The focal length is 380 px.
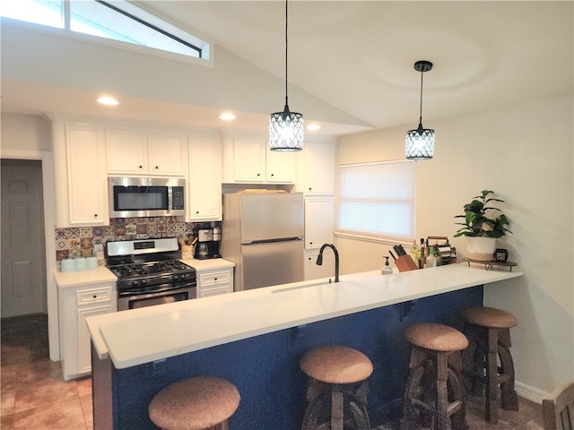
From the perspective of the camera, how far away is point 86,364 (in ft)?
10.9

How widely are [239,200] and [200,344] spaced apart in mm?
2371

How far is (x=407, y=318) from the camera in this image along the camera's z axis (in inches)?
107

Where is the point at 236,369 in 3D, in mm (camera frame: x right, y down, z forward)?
(-274, 837, 2035)

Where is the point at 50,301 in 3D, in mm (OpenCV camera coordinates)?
(-2253, 825, 3584)

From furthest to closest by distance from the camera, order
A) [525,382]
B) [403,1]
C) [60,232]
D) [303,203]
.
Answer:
[303,203] > [60,232] > [525,382] > [403,1]

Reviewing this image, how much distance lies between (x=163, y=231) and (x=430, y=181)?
284 centimetres

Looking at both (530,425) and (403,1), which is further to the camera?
(530,425)

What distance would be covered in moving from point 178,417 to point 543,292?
2.79 m

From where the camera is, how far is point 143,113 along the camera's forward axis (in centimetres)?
324

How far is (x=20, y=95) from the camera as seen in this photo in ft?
8.81

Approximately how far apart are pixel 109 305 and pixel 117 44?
2125 mm

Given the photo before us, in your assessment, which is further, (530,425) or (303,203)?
(303,203)

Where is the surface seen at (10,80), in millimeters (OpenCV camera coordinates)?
(-1716, -837, 2332)

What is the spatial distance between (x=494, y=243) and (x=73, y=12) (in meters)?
3.51

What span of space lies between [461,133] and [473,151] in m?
0.22

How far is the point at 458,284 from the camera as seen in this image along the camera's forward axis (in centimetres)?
258

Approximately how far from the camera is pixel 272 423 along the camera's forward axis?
7.11 feet

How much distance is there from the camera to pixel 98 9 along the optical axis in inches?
102

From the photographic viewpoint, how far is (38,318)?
4867 mm

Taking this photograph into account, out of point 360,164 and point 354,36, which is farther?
point 360,164

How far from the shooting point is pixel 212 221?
4336 mm

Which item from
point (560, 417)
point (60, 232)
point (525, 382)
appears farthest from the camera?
point (60, 232)
